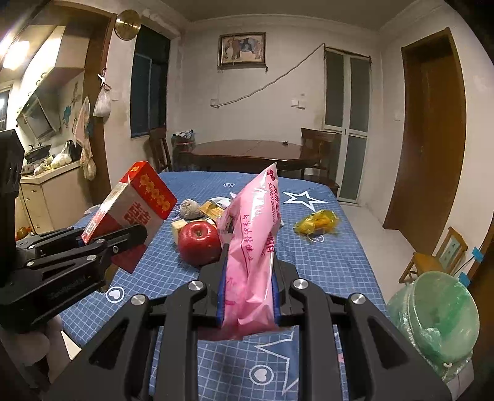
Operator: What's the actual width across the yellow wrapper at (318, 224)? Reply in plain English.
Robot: Looks like 4.9 cm.
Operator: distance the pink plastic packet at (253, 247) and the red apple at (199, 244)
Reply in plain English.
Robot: roughly 22.2 cm
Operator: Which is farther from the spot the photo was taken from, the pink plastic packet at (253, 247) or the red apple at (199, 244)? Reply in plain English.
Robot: The red apple is further away.
